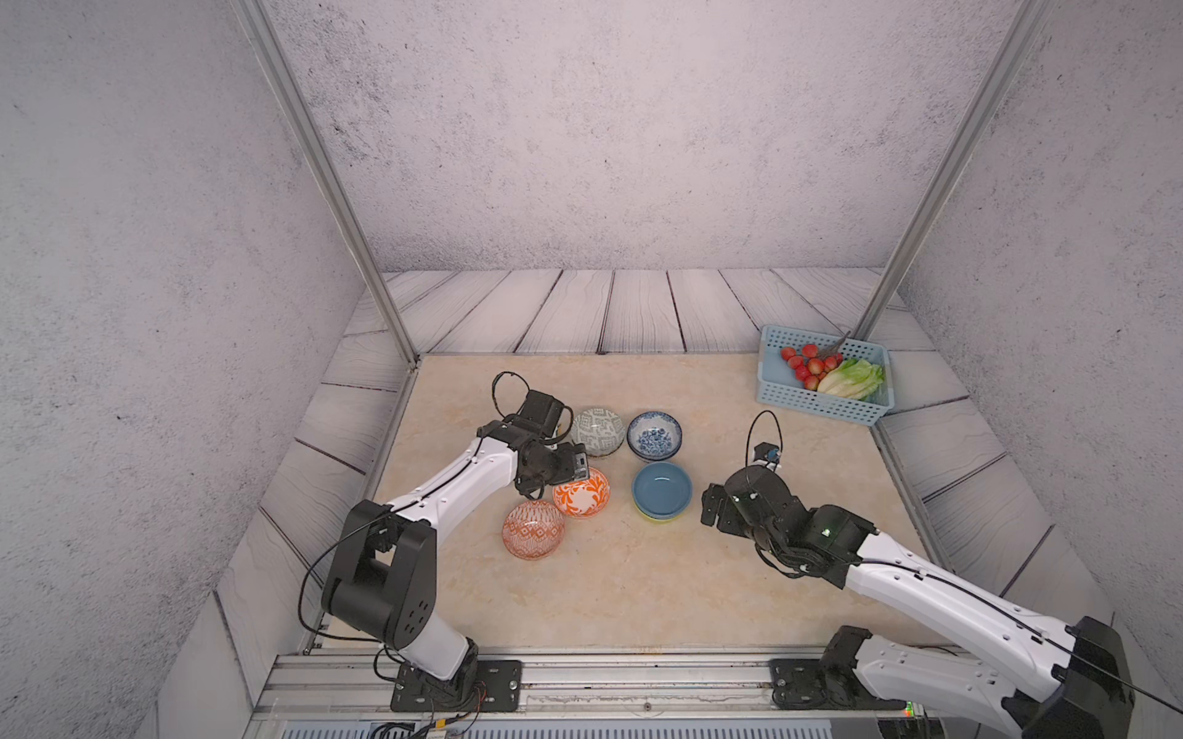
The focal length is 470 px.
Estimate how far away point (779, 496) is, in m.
0.583
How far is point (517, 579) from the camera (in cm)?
86.1
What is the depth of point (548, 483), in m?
0.795
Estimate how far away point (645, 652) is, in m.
0.798
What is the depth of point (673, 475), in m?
0.922
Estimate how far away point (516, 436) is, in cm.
64.6
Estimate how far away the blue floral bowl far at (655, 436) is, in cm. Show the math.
True size ≈ 12.2 cm
Edges: (627, 436), (683, 436)
Size in pixels = 683 − 627 = 56 px
Depth = focal length × true size ÷ size in pixels = 470 × 12.2 ÷ 56 = 102.4 cm
